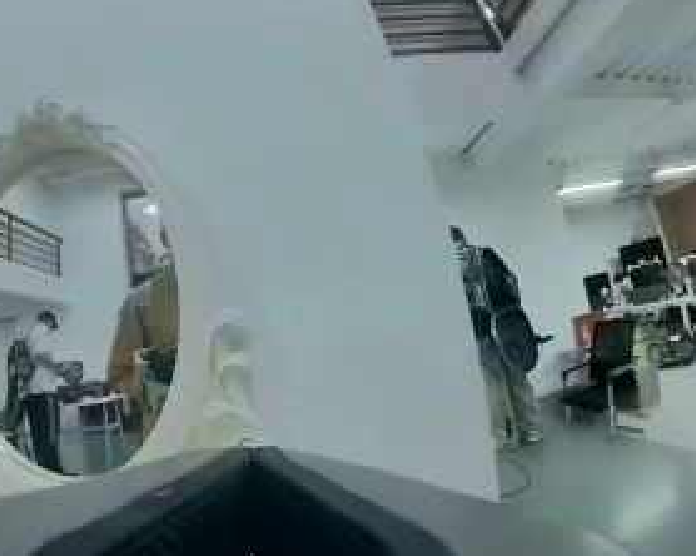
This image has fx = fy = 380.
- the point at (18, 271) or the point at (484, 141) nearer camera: The point at (18, 271).
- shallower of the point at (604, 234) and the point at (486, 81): The point at (486, 81).
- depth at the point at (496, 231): 3.9 meters.
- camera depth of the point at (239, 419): 0.5 meters.
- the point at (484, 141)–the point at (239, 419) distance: 3.6 meters.
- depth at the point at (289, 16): 0.7 meters.
